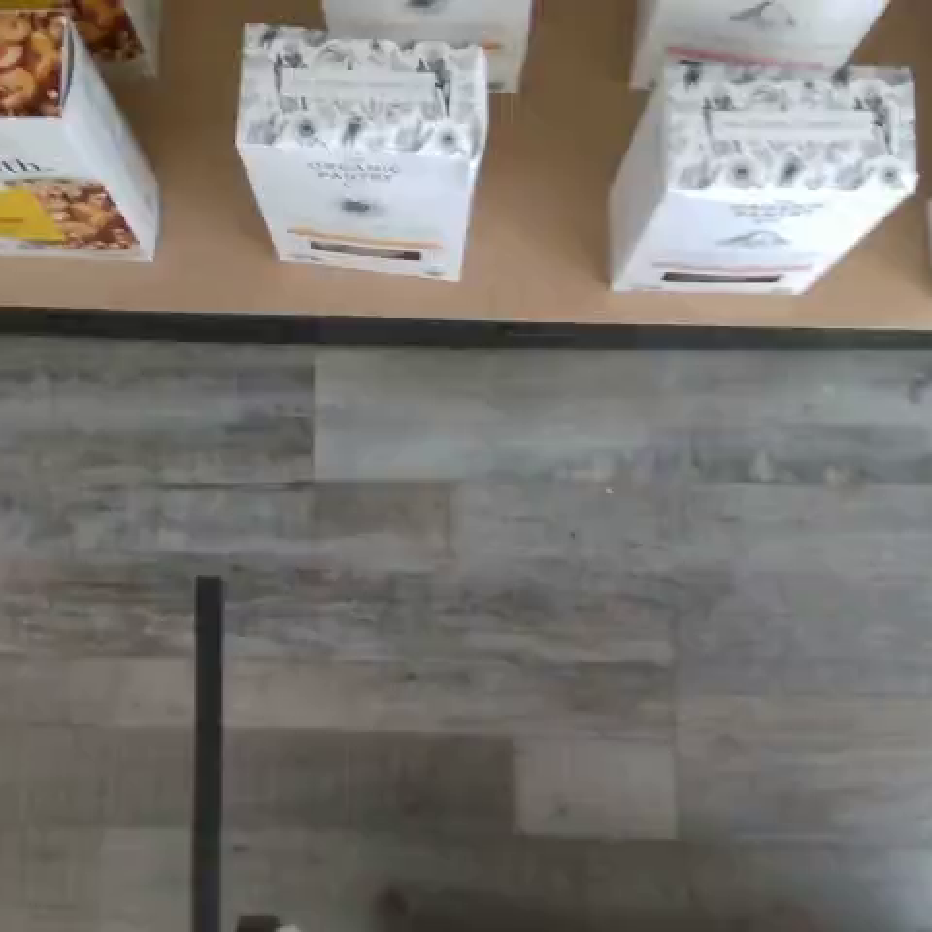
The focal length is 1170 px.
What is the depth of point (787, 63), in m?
0.731
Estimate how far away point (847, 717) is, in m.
0.780
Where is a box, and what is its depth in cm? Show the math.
Location: (360, 131)
Endpoints: (237, 141), (478, 163)
Apparent span = √((478 - 237)² + (163 - 141)²) = 242 px
Real span ≈ 12.2 cm
Depth = focal length · real span / apparent span = 1170 · 12.2 / 242 = 59.0 cm
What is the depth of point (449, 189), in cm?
62.0
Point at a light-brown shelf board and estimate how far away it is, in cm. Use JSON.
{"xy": [536, 266], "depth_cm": 76.0}
